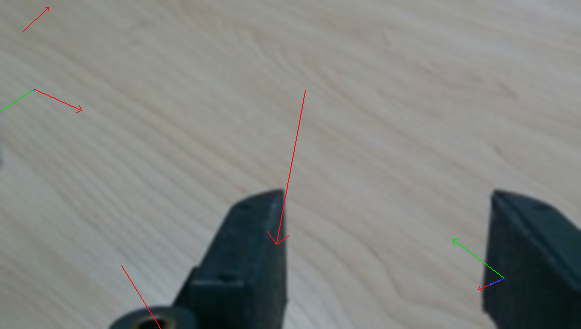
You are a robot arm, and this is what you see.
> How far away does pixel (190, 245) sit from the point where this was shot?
Pixel (190, 245) sits 10.3 inches from the camera.
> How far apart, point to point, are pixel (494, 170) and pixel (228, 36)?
The distance from pixel (494, 170) to pixel (228, 36) is 8.8 inches.
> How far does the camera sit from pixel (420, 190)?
The camera is separated from pixel (420, 190) by 10.7 inches.
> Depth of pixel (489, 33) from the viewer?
The depth of pixel (489, 33) is 14.7 inches.
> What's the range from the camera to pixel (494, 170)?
Measured from the camera, pixel (494, 170) is 10.8 inches away.
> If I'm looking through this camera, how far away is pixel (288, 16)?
From the viewpoint of this photo, pixel (288, 16) is 16.6 inches away.
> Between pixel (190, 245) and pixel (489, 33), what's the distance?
The actual distance between pixel (190, 245) and pixel (489, 33) is close to 10.0 inches.
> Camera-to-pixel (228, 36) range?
The distance between the lens and pixel (228, 36) is 16.0 inches.
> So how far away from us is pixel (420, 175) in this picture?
Pixel (420, 175) appears at a camera distance of 11.0 inches.
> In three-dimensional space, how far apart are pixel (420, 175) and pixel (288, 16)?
Between pixel (420, 175) and pixel (288, 16), the distance is 7.8 inches.
